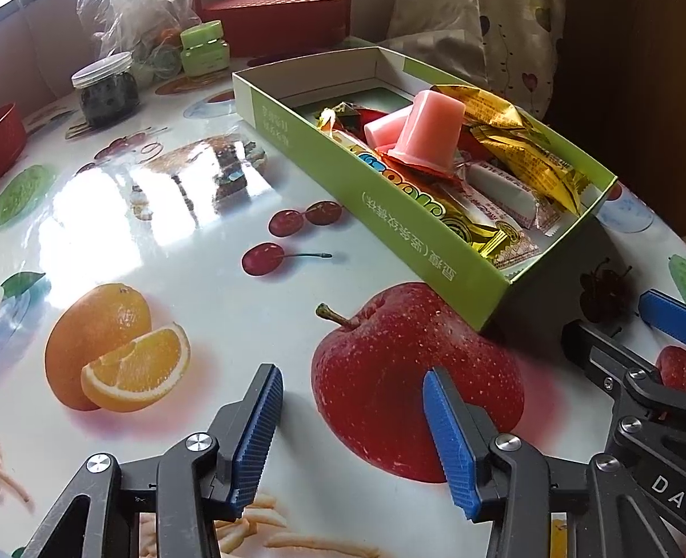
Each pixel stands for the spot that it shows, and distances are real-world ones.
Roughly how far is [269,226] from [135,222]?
0.084 meters

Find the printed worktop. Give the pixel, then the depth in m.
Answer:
[170, 222], 0.179 m

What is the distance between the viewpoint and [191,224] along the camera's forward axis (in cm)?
17.8

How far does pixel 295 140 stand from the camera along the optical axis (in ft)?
0.632

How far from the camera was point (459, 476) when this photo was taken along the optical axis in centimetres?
7.3

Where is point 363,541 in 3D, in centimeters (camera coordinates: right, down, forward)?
(0.6, 8.5, 9.1)

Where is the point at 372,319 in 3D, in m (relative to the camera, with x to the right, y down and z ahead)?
(0.012, 0.017, 0.145)

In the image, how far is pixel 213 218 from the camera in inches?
7.10

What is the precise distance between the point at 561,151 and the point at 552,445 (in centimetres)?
18.6

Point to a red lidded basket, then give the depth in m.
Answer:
(276,16), 0.344 m

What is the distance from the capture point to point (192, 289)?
15.1cm

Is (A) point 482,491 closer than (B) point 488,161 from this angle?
Yes

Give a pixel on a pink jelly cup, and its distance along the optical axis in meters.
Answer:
(430, 131), 0.157 meters

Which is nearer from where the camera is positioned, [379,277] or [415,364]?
[415,364]

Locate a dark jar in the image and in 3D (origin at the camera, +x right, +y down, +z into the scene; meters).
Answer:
(104, 91), at (-0.243, -0.192, 0.259)

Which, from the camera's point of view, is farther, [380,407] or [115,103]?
[115,103]

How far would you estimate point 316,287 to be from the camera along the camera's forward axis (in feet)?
0.506

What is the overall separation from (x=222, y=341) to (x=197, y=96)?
27.8 cm

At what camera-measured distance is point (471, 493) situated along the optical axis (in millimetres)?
64

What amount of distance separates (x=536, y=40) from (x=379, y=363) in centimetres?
71.9

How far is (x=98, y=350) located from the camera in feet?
0.423
